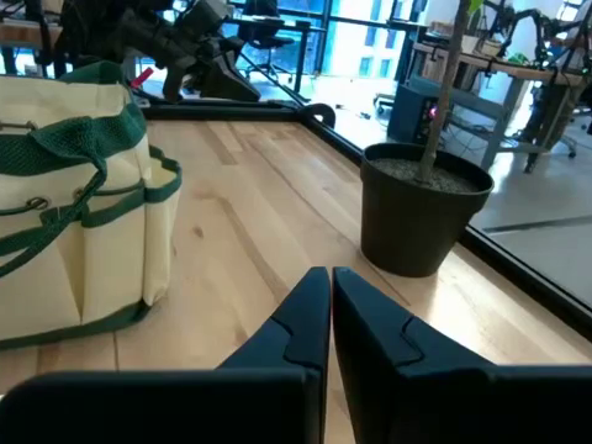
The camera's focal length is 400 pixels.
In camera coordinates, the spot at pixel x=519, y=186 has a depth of 3130 mm.
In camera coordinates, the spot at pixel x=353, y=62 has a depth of 4668 mm.
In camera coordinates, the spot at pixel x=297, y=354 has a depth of 62 mm.
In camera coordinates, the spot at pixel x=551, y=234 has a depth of 2546 mm.
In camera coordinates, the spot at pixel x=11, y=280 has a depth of 207 mm.
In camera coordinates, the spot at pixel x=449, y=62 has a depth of 324 mm.
